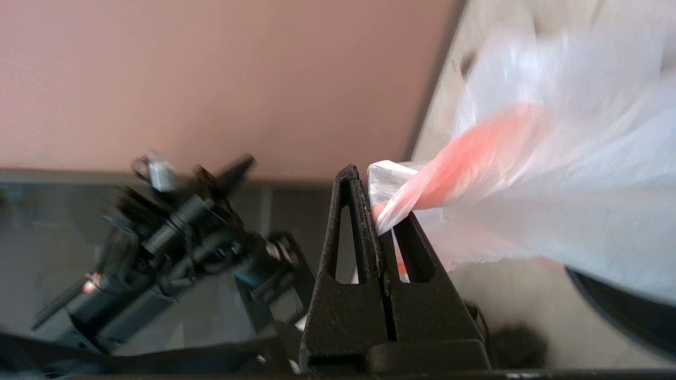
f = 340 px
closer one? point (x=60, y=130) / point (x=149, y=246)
Point (x=149, y=246)

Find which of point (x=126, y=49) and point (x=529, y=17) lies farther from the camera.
Point (x=529, y=17)

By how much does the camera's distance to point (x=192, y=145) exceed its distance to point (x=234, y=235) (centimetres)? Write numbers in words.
Fourteen centimetres

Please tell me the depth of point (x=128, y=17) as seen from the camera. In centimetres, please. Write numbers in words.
Fifty-four centimetres

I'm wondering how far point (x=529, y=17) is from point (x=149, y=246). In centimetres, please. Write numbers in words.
Eighty-six centimetres

